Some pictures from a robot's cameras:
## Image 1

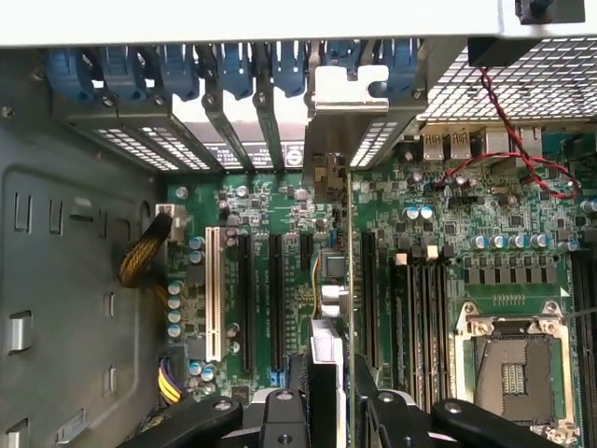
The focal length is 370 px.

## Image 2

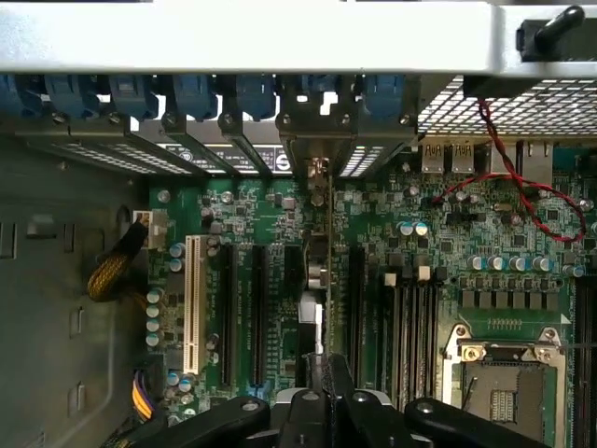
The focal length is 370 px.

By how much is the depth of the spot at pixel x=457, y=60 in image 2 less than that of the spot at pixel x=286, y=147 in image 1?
0.119 metres.

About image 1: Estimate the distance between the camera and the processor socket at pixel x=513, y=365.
0.244 metres.

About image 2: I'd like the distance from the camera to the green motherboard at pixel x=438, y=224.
0.235 metres.

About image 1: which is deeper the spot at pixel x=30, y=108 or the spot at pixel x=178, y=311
The spot at pixel x=178, y=311.

